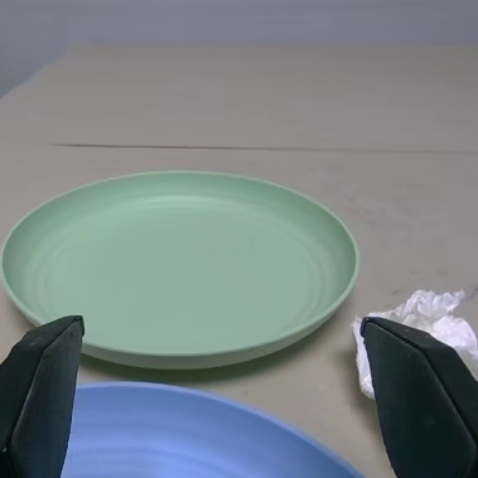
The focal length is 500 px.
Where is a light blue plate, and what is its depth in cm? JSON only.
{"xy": [146, 442], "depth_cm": 19.0}
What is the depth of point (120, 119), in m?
0.622
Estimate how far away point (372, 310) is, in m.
0.277
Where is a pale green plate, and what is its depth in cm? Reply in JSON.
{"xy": [189, 270], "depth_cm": 30.2}
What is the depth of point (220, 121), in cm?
59.9
